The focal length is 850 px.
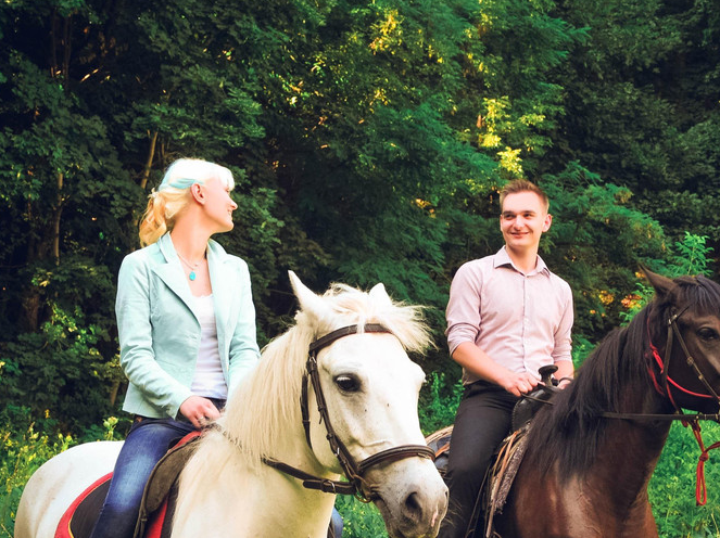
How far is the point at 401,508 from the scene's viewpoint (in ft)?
7.12

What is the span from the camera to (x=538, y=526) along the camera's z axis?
365 centimetres

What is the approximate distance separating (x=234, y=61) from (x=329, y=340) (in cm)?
989

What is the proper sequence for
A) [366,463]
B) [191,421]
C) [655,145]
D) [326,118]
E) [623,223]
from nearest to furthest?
[366,463], [191,421], [326,118], [623,223], [655,145]

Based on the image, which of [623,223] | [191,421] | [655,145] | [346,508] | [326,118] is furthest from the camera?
[655,145]

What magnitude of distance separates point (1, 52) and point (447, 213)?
7.57 metres

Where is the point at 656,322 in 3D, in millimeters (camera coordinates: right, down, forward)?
(1267, 228, 3523)

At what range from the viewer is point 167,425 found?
3129 mm

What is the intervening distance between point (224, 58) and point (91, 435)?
521 cm

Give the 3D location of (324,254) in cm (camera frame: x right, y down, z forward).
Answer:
(-52, -21, 1283)

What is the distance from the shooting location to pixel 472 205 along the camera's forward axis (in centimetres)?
1715

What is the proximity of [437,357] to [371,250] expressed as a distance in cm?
234

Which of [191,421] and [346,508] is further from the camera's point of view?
[346,508]

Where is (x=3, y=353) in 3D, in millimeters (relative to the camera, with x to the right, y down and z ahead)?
(-4180, 1007, 10340)

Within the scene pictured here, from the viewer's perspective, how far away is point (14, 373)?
10016 millimetres

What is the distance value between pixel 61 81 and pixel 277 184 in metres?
3.62

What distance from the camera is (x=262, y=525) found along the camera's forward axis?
8.55 feet

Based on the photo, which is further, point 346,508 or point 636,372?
point 346,508

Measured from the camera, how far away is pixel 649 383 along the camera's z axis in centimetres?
350

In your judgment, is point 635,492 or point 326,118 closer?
point 635,492

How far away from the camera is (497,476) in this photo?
3.96 metres

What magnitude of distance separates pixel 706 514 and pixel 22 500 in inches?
224

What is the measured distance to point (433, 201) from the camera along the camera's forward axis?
13.4 metres
